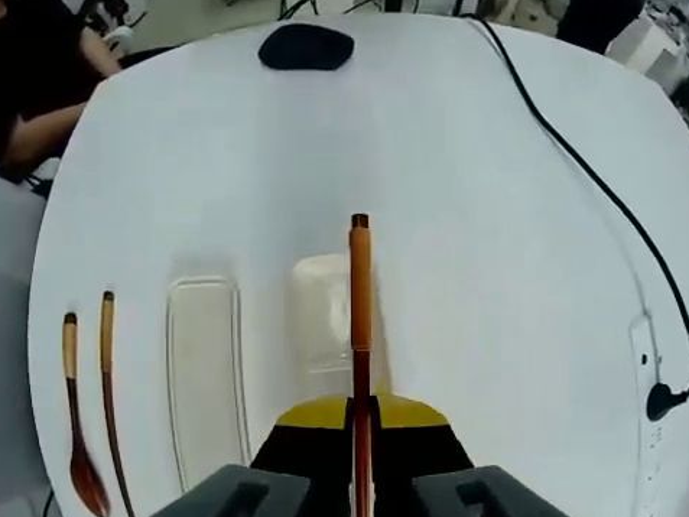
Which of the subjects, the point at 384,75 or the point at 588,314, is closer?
the point at 588,314

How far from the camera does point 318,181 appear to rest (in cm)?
21.9

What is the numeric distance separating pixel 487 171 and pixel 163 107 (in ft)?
1.075

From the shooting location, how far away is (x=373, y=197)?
0.703 ft

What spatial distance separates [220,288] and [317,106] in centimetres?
17.5

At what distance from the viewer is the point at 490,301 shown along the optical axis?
188mm

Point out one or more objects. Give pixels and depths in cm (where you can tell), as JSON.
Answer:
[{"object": "wooden spoon", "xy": [78, 428]}, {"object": "white tabletop", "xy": [455, 211], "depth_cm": 21.1}, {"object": "case lid", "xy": [204, 381], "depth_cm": 17.0}, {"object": "cutlery case", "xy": [318, 312], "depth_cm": 18.1}, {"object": "lone chopstick", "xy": [109, 400]}]

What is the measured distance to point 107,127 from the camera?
0.840 feet

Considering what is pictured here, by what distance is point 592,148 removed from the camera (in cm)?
24.1

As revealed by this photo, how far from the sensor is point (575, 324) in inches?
7.09

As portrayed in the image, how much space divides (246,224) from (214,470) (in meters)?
0.172

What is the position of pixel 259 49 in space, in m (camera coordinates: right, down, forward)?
(-0.095, -0.228, 0.267)

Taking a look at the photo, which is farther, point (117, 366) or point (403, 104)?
point (403, 104)

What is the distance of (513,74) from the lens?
0.890 ft

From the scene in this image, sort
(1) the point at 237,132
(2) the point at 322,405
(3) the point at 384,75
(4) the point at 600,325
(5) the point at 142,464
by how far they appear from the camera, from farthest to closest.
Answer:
(3) the point at 384,75 → (1) the point at 237,132 → (4) the point at 600,325 → (5) the point at 142,464 → (2) the point at 322,405

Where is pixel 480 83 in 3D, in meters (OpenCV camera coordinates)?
(0.144, -0.189, 0.265)

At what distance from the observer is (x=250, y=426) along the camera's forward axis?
161 mm

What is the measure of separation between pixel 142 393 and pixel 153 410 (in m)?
0.015
